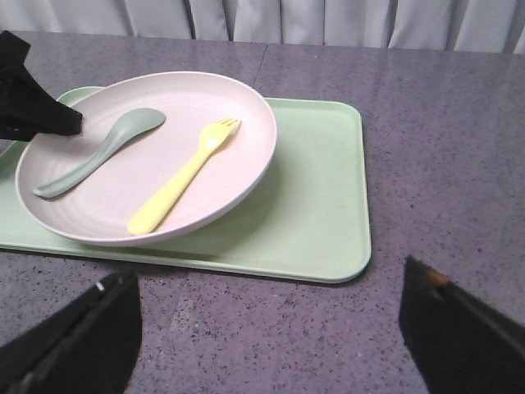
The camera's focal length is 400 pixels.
teleop check: sideways distance from claw to the fork?
100 mm to the left
How far away is the muted grey-green spoon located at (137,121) from the hand's fingertips?
~368 mm
Do I correct left or right to get aligned with the tray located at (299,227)?
Right
